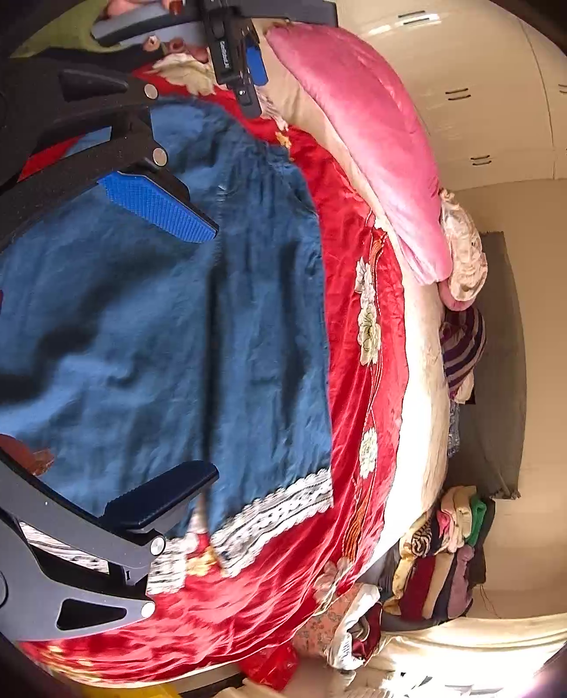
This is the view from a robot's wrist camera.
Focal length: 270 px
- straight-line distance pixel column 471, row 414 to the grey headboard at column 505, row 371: 41.1 cm
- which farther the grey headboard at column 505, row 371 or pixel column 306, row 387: The grey headboard at column 505, row 371
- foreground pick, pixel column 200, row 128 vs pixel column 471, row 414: Pixel column 200, row 128
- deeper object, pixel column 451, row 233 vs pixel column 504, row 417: Pixel column 504, row 417
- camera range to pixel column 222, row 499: 21.4 cm
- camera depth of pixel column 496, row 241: 167.2 cm
